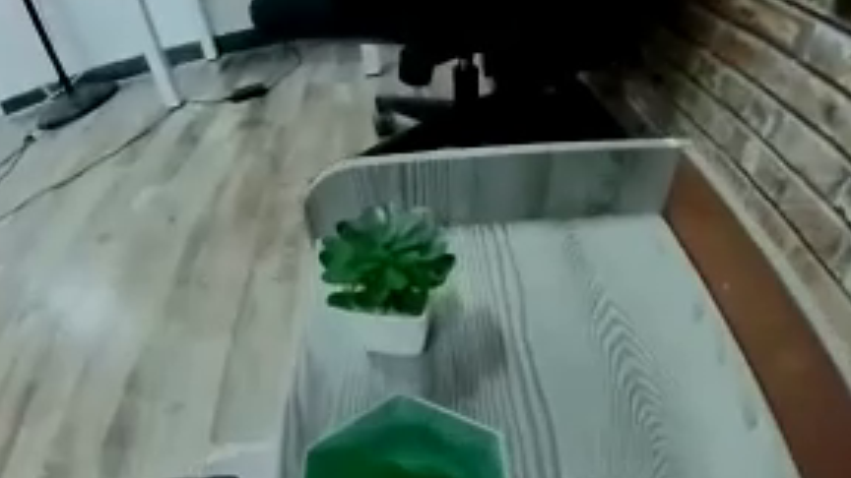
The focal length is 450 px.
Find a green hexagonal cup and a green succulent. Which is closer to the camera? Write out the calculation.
Green hexagonal cup: at (435, 467), depth: about 13.8 cm
Green succulent: at (385, 264), depth: about 22.4 cm
Depths: 13.8 < 22.4
Closer to the camera: green hexagonal cup
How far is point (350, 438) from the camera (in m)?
0.141
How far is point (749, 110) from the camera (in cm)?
50.6
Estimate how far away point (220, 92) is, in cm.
159.1
